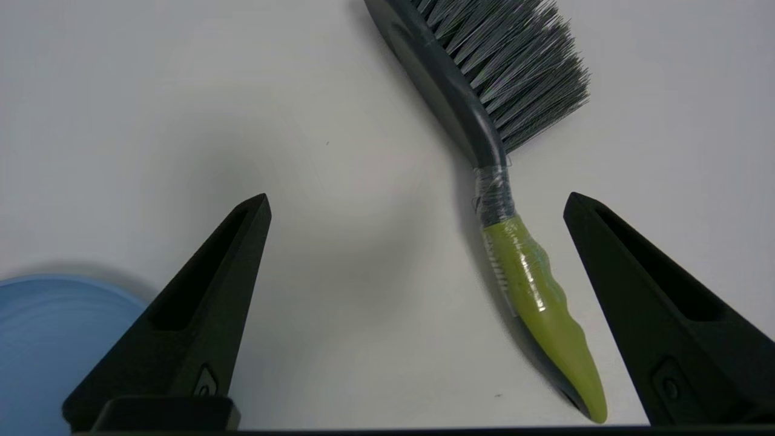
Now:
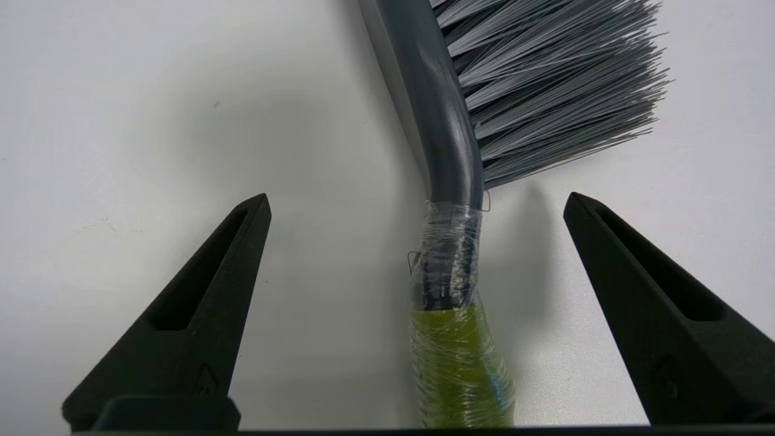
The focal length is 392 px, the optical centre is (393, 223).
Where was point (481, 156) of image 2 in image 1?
[500, 137]
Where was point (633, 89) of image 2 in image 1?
[574, 81]
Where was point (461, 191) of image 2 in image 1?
[493, 159]
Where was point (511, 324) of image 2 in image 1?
[537, 231]
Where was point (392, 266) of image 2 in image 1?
[459, 214]
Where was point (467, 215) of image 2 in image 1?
[500, 170]
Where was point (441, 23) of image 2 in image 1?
[463, 71]
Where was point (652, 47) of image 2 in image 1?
[577, 57]
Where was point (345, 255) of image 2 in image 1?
[429, 214]
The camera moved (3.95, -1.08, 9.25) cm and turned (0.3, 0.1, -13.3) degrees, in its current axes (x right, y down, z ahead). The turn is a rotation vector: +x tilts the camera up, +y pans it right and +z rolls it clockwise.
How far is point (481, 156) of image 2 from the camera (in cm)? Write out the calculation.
Match in image 1: (500, 137)
Lens distortion: small
Without the rotation = (500, 137) rotated by (-0.3, -0.1, 13.3) degrees = (516, 166)
Parallax in x = 516 - 481 = 35 px
Pixels from centre = 516 - 393 = 123 px
Depth = (focal length * move right - pixels from centre * move ahead) / parallax = (392 * 3.95 - 123 * 9.25) / 35 = (1548.4 - 1137.75) / 35 = 410.65 / 35 = 11.7 cm
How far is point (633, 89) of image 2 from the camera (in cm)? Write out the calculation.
Match in image 1: (574, 81)
Lens distortion: small
Without the rotation = (574, 81) rotated by (-0.3, -0.1, 13.3) degrees = (600, 129)
Parallax in y = 129 - 89 = 40 px
Pixels from centre = 129 - 223 = -94 px
Depth = (focal length * move down - pixels from centre * move ahead) / parallax = (392 * (-1.08) - (-94) * 9.25) / 40 = (-423.36 - (-869.5)) / 40 = 446.14 / 40 = 11.2 cm
